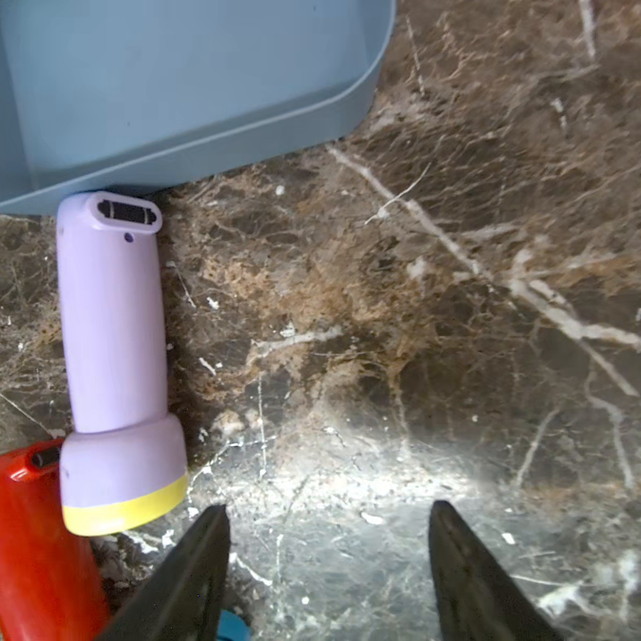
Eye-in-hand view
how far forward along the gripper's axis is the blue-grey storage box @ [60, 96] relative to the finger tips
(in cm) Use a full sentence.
Along where the gripper points, the separation between its tips and the blue-grey storage box @ [60, 96] is 13.5 cm.
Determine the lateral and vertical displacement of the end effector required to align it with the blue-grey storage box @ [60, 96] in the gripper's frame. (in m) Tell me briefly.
It's 0.130 m to the left and 0.100 m up.
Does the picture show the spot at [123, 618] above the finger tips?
No.
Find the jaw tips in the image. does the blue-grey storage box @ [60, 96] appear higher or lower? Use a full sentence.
The blue-grey storage box @ [60, 96] is higher in the image.
